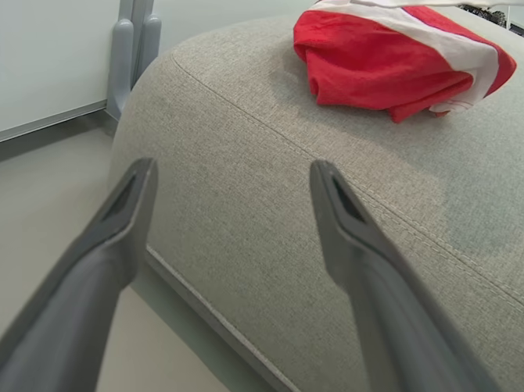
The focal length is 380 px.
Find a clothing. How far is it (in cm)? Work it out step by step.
Pixel: (386, 66)
Edges: (294, 37), (501, 84)
Span in pixels = sqrt((501 - 294)^2 + (84 - 37)^2) = 212 px
True span ≈ 19.1 cm
Depth = focal length * true span / span in pixels = 380 * 19.1 / 212 = 34.2 cm
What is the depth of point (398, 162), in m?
0.315
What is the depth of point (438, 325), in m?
0.062
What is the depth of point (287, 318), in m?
0.344
